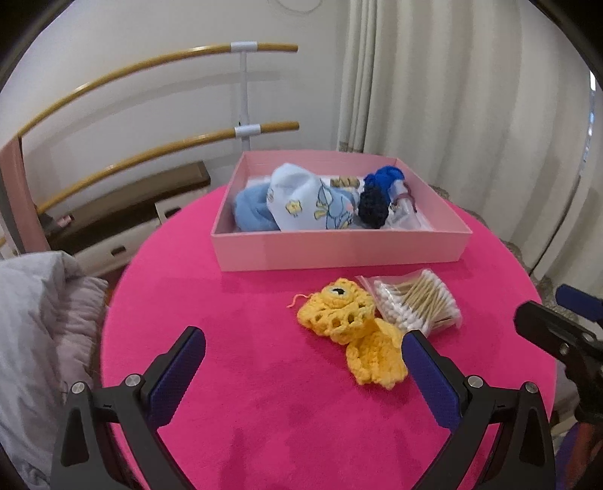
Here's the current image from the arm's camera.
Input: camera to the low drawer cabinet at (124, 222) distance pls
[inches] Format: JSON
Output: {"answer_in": 34.7}
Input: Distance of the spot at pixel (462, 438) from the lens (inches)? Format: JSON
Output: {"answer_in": 1.6}
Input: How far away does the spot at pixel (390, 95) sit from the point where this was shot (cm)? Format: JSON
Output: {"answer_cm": 93.1}
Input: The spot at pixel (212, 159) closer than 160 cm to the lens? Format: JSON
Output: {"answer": true}
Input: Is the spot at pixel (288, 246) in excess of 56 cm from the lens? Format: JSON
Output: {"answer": false}
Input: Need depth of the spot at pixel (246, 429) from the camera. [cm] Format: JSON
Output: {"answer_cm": 14.6}
